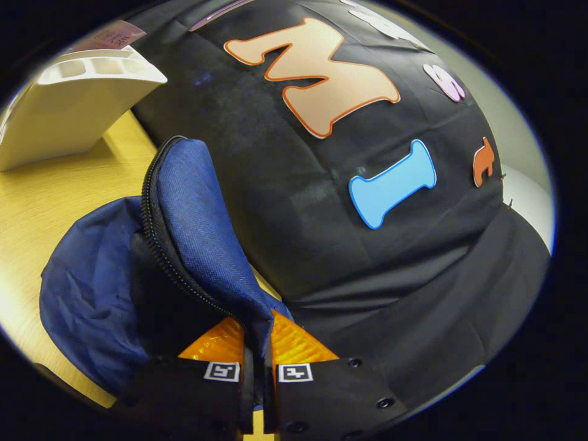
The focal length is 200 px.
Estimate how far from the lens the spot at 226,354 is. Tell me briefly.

Maybe 70 mm.

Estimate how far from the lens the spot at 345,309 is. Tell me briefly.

Maybe 594 mm.

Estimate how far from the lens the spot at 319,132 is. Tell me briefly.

Maybe 403 mm.

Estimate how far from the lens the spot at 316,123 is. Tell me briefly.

Maybe 394 mm.

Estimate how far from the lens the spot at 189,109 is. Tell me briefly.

Maybe 355 mm.

